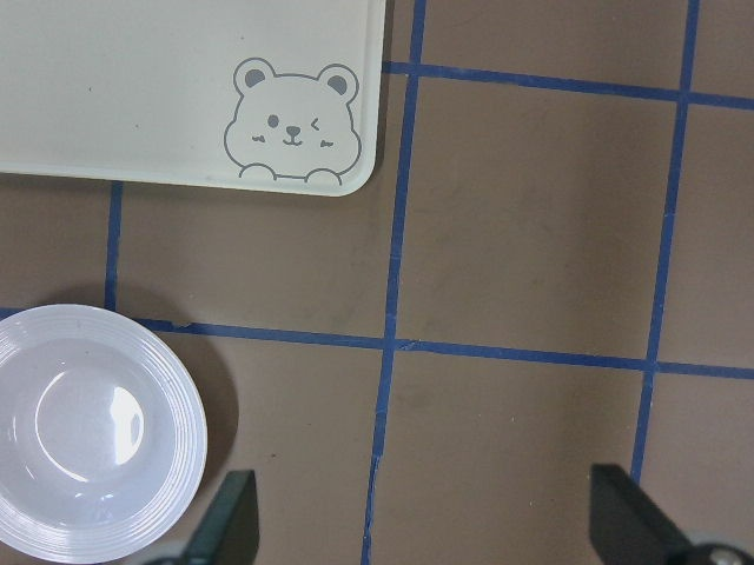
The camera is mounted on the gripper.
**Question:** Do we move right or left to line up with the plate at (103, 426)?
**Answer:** left

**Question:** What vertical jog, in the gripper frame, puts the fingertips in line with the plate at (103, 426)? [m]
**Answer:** 0.104 down

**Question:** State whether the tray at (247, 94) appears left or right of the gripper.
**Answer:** left

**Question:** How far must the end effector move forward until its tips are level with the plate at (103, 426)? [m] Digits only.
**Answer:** 0.309

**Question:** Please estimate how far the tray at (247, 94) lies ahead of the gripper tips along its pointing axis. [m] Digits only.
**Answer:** 0.325

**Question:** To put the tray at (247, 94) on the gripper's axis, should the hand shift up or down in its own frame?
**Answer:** up

